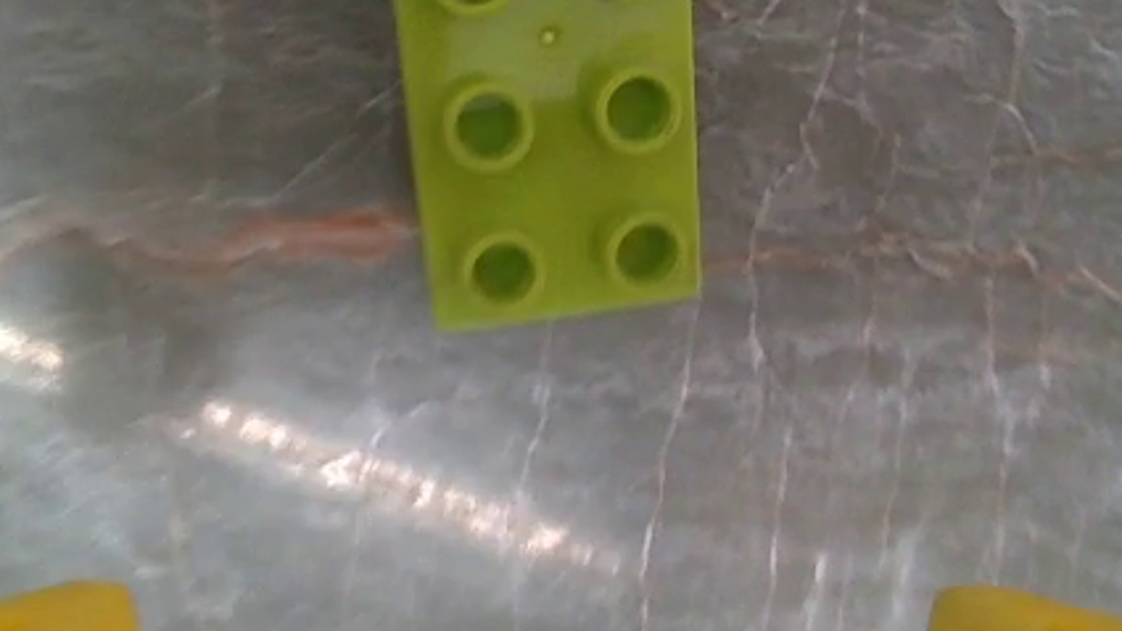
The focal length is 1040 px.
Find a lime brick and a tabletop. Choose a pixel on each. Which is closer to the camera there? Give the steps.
Lime brick: at (534, 11), depth ≈ 10.7 cm
Tabletop: at (1057, 143), depth ≈ 13.4 cm
Comparison: 10.7 < 13.4
Answer: lime brick
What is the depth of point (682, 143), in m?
0.114
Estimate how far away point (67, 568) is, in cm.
13.0
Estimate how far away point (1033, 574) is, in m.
0.155
